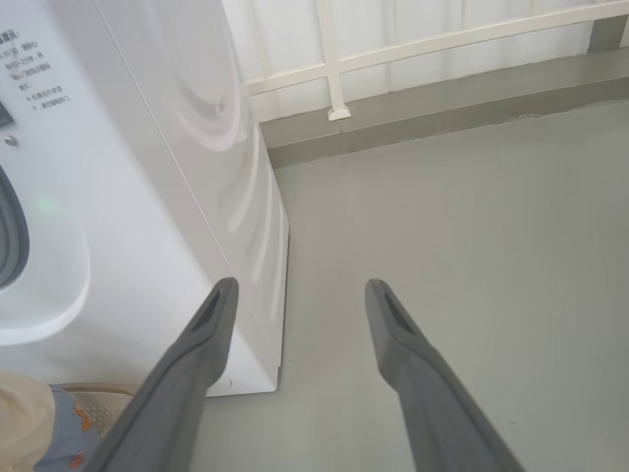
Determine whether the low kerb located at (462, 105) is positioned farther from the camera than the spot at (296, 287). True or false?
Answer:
True
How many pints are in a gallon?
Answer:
There are 8 pints in a gallon.
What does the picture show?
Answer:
A gripper's two grey fingers reach over a grey floor beside a white front-loading washing machine.
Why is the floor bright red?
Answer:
It isn't red; it's grey.
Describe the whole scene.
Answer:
A white washing machine stands on the left of a smooth grey floor, with a basket holding some fabric in front of it. A pale railing runs along a low grey kerb at the back. Two grey gripper fingers extend in from the bottom edge.
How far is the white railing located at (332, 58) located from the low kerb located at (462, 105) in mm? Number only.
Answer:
426
